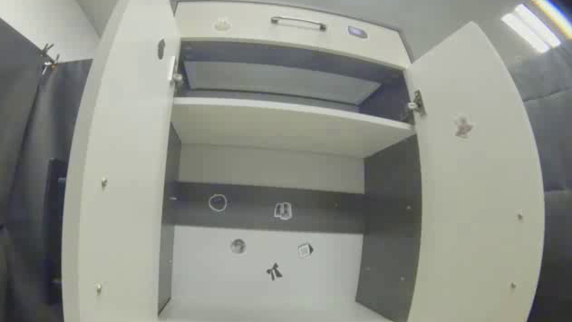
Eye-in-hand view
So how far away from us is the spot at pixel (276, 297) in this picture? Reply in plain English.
The spot at pixel (276, 297) lies at roughly 627 mm from the camera.

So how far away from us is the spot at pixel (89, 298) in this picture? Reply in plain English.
The spot at pixel (89, 298) lies at roughly 150 mm from the camera.

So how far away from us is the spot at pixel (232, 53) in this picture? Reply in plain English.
The spot at pixel (232, 53) lies at roughly 604 mm from the camera.

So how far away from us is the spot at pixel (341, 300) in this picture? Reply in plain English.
The spot at pixel (341, 300) lies at roughly 667 mm from the camera.

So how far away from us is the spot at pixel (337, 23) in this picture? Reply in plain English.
The spot at pixel (337, 23) lies at roughly 631 mm from the camera.

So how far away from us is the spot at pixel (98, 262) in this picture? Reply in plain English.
The spot at pixel (98, 262) lies at roughly 175 mm from the camera.

